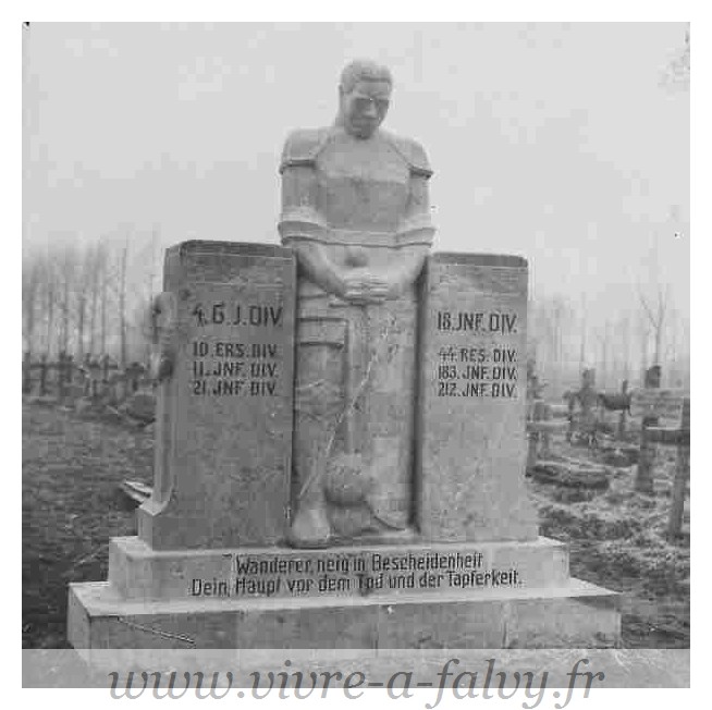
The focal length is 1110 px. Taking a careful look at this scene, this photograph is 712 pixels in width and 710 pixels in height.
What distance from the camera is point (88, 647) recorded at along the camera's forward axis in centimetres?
642

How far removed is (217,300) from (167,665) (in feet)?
7.29

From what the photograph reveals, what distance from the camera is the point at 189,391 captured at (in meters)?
6.92

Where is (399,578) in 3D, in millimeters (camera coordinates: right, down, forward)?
(278, 1444, 7184)

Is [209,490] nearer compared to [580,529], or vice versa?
[209,490]

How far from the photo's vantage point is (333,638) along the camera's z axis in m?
6.82

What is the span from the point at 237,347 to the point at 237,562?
4.38 feet

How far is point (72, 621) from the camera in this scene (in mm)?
7105

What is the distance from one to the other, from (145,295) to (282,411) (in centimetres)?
654

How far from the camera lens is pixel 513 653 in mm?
7102

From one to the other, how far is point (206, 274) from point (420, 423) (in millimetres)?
1747

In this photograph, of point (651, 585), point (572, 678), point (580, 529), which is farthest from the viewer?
point (580, 529)

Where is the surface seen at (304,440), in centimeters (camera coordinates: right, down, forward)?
(-34, 56, 724)

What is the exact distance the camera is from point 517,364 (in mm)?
7629

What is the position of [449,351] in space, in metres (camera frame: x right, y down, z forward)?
(0.63, -0.03, 7.49)

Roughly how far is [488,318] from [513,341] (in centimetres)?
25

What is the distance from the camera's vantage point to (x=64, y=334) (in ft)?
46.0

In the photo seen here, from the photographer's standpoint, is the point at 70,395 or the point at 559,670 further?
the point at 70,395

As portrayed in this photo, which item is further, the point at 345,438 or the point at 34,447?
the point at 34,447

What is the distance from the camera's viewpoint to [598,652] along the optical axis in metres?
7.30

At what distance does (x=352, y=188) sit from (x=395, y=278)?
0.67 meters

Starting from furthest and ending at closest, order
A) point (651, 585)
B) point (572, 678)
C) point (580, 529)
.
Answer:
point (580, 529) > point (651, 585) > point (572, 678)

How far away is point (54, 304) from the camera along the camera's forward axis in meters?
13.4
